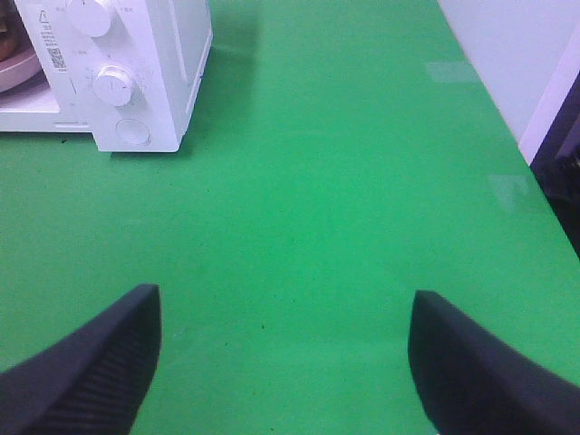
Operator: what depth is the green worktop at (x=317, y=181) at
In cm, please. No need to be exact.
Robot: 51 cm
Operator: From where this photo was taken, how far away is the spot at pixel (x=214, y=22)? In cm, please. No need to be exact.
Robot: 78 cm
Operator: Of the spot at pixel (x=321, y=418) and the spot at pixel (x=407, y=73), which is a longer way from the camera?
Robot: the spot at pixel (x=407, y=73)
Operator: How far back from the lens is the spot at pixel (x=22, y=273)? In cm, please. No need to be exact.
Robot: 43 cm
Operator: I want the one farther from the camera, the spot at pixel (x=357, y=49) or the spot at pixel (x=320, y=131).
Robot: the spot at pixel (x=357, y=49)
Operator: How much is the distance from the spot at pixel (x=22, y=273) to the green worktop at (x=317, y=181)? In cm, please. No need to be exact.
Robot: 31 cm
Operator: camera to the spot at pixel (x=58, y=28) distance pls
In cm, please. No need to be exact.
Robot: 42 cm
